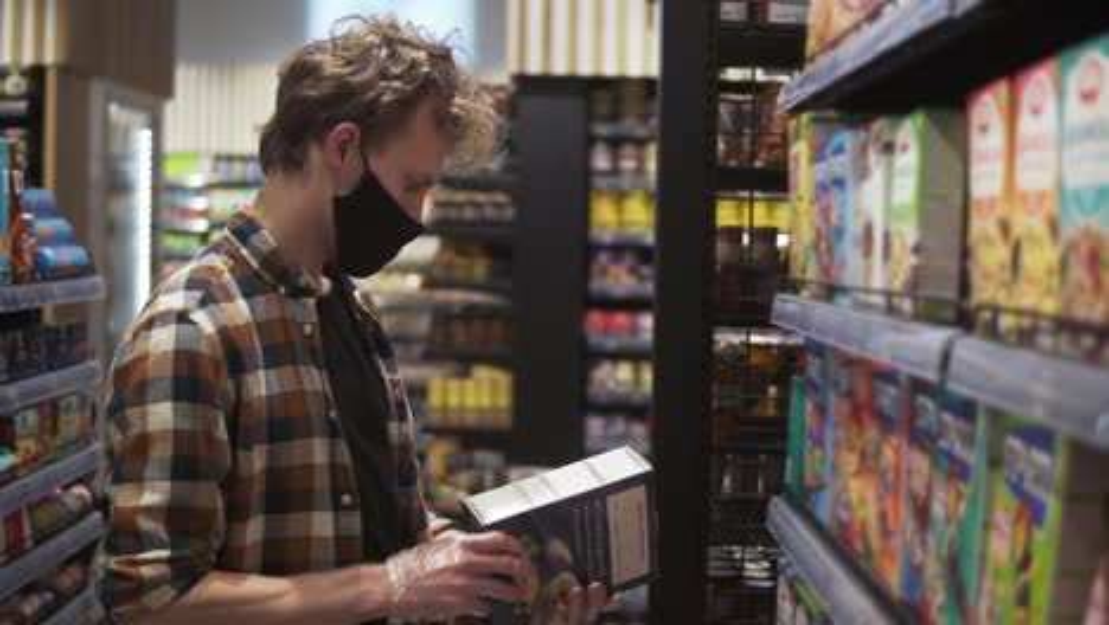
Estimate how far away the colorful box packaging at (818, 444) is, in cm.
207.0
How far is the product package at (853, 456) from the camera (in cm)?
185.6
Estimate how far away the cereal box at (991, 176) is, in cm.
132.6
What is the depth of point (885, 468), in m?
1.654
